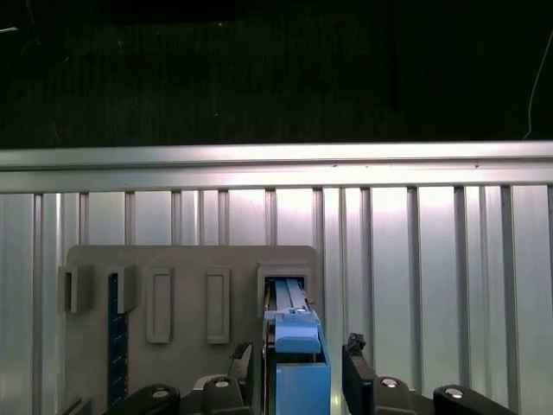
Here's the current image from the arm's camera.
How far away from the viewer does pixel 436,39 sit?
~111.9 centimeters
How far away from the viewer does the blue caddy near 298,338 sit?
~12.9 centimeters
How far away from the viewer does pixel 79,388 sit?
~27.4 centimeters
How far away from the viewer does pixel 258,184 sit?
~28.7 centimeters
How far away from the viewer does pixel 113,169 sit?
~28.8 centimeters
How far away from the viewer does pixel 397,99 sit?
~110.9 centimeters
